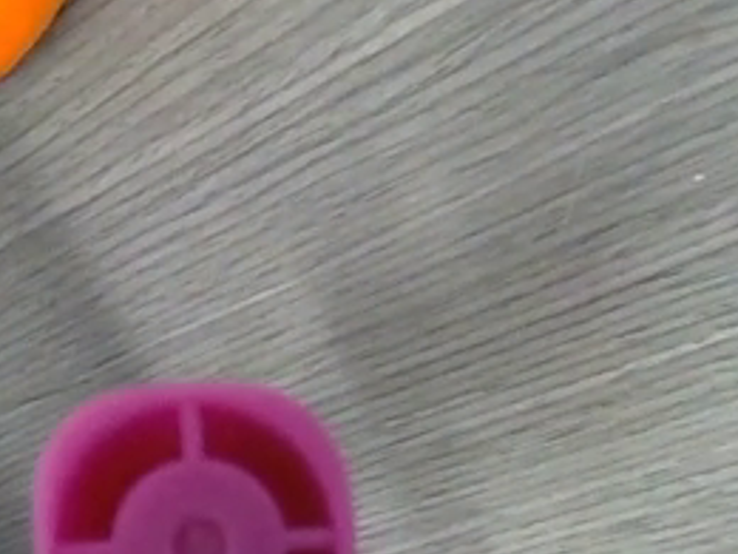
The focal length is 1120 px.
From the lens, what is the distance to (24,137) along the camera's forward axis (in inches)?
8.46

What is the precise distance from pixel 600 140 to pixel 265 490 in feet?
0.42

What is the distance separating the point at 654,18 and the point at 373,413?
0.08m

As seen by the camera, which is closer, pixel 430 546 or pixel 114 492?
pixel 114 492

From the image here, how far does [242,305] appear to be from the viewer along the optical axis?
0.675 ft

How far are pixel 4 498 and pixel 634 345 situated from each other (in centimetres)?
13.8

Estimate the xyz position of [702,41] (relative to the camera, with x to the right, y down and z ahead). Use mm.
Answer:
(48, -34, 172)

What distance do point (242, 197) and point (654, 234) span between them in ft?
0.23

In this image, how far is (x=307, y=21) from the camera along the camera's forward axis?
19.2 centimetres

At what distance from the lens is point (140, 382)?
0.708 feet

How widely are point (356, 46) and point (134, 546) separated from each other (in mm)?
140

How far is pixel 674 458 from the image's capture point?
0.18 metres

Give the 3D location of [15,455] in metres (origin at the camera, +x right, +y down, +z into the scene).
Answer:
(-0.076, 0.038, 0.231)

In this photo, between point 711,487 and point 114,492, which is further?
point 711,487

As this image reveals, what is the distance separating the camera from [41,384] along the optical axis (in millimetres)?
225

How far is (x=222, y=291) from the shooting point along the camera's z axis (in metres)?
0.21

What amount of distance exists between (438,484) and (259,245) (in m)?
0.05

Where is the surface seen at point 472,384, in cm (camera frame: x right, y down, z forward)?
(1.7, 1.9, 19.4)

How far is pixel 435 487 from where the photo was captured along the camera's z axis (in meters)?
0.20

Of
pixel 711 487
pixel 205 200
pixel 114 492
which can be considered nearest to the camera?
pixel 114 492

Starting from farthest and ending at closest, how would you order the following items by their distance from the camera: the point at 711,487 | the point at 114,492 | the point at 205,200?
the point at 205,200 > the point at 711,487 > the point at 114,492

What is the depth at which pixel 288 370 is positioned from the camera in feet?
0.67
